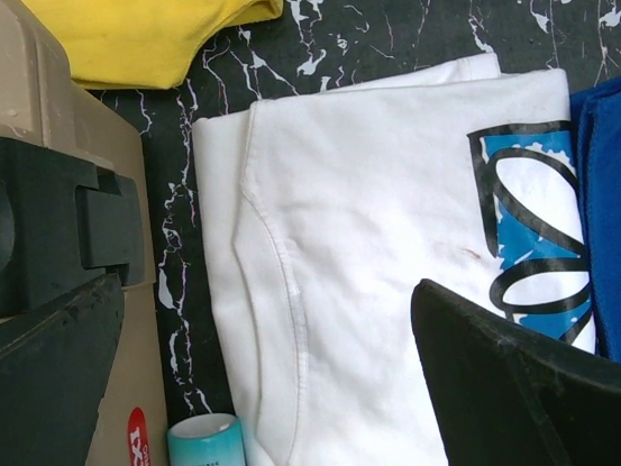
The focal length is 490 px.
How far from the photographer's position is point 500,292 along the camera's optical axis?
0.949 ft

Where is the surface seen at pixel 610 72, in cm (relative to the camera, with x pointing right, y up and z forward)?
(18.5, 10.0, 31.2)

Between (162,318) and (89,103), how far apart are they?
0.149 metres

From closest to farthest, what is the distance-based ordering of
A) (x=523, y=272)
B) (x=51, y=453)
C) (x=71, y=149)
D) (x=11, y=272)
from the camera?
(x=51, y=453), (x=11, y=272), (x=71, y=149), (x=523, y=272)

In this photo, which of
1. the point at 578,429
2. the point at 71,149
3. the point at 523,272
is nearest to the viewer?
the point at 578,429

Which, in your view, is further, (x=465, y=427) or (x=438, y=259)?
(x=438, y=259)

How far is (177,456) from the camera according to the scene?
0.905ft

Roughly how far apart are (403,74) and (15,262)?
24.8 centimetres

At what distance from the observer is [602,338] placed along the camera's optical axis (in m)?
0.291

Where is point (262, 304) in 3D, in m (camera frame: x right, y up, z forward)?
(-0.030, -0.044, 0.299)

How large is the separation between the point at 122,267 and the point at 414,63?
0.738ft

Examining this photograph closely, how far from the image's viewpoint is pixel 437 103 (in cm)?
29.4

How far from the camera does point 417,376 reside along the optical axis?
293mm

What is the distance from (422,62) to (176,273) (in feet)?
0.694

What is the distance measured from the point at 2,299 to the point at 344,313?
0.663 feet

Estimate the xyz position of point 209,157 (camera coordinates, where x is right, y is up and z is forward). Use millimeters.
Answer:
(-64, 47, 301)

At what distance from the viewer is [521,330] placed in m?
0.105

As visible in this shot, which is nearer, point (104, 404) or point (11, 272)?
point (11, 272)

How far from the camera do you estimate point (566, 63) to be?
313 mm

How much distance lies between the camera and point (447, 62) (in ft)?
1.033

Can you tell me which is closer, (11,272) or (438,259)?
(11,272)

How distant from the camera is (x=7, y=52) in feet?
0.458

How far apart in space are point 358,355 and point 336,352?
13 millimetres
